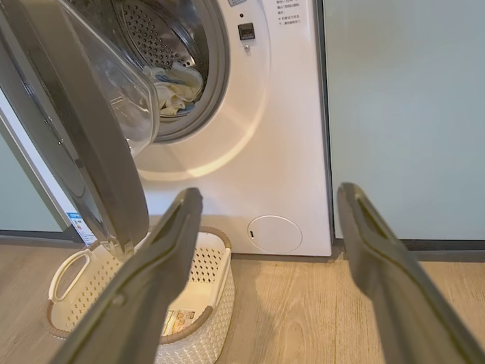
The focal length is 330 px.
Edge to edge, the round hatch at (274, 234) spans 11.2 cm.
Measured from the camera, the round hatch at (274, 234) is 69.3 cm away.
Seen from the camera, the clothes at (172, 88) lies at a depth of 58.5 cm.
